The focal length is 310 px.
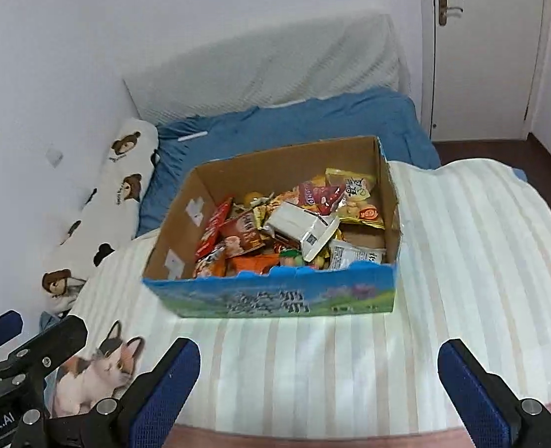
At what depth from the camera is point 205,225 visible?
2.039 ft

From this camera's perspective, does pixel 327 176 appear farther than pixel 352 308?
Yes

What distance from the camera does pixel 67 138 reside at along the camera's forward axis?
126.5 cm

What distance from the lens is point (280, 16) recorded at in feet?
4.936

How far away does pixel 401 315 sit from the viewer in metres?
0.381

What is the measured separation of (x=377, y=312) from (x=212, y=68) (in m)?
1.794

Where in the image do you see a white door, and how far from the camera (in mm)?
(483, 28), 1296 mm

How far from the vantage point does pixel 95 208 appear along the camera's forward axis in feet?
4.347

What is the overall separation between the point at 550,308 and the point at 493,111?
6.878 ft

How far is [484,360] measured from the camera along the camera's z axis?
29.2 cm

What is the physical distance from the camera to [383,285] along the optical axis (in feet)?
1.137

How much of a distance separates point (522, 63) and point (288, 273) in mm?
2269

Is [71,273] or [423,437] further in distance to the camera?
[71,273]

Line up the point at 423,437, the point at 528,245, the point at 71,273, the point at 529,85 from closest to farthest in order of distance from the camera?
the point at 423,437 → the point at 528,245 → the point at 71,273 → the point at 529,85

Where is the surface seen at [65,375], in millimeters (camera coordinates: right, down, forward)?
(-467, 303, 484)

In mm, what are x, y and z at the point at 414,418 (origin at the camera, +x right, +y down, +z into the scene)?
(163, 235, 288)

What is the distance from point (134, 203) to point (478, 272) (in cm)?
146.5

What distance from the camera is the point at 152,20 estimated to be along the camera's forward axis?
1.459m
